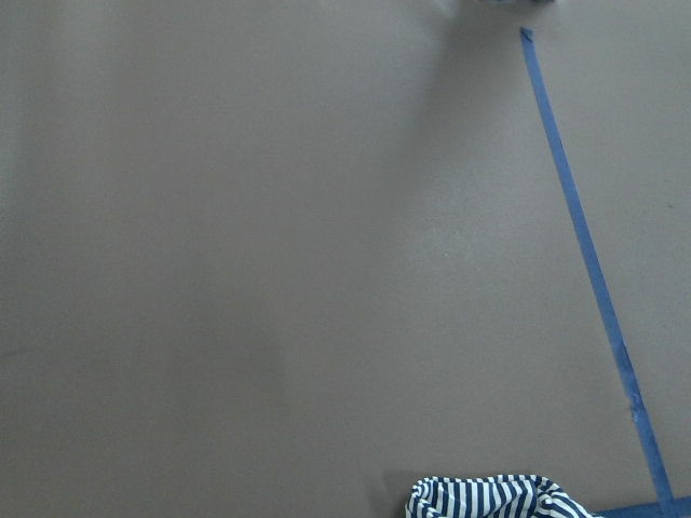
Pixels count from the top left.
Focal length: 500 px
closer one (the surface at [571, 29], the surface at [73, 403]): the surface at [73, 403]
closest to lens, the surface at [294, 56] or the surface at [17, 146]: the surface at [17, 146]
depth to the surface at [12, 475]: 9.8 inches
